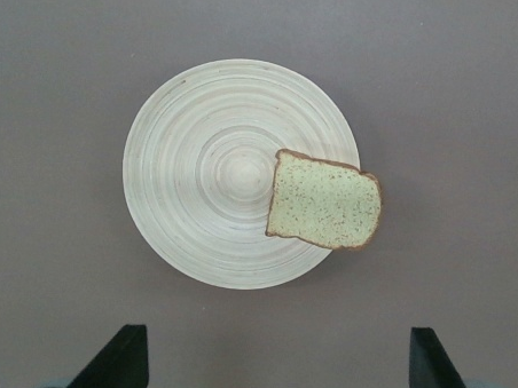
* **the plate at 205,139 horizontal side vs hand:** left
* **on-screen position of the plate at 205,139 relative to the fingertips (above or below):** above
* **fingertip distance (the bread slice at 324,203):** 39.4 centimeters
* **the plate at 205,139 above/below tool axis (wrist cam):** up by 6.3 centimeters
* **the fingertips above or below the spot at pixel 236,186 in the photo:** below
